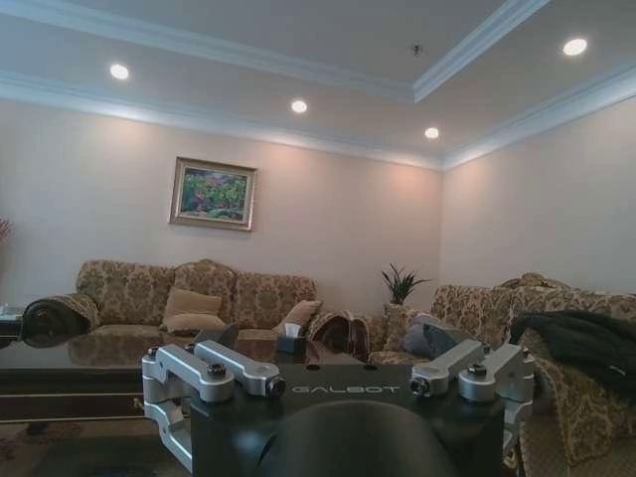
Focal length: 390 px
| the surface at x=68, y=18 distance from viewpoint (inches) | 104.0 |
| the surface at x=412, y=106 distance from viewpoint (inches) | 138.3 |
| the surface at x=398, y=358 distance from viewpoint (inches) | 96.6 |
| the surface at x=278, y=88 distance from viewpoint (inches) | 132.1 |
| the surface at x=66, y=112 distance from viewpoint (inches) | 138.7 |
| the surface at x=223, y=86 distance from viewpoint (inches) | 133.0 |
